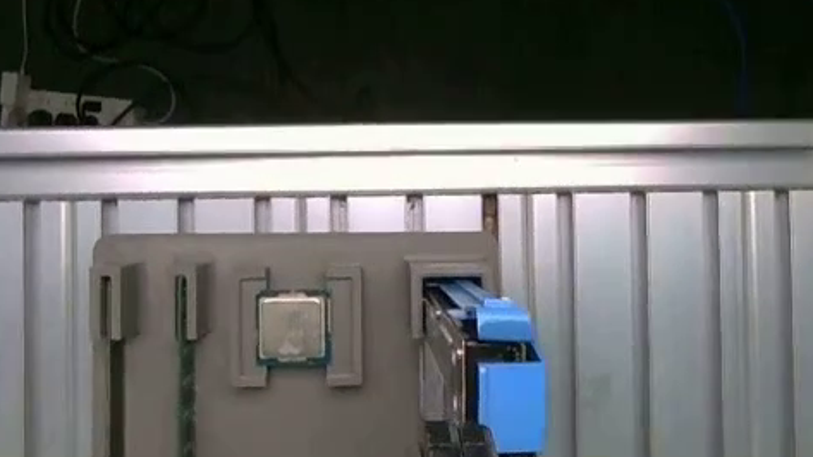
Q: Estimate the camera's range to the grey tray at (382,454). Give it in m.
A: 0.346 metres
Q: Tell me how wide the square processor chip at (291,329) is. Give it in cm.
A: 3.5 centimetres
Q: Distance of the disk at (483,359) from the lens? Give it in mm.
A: 201 millimetres
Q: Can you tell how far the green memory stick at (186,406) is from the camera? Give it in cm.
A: 32.9 centimetres
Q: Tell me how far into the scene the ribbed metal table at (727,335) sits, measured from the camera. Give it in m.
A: 0.363 metres
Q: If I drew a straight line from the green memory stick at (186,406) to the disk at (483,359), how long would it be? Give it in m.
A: 0.192 metres
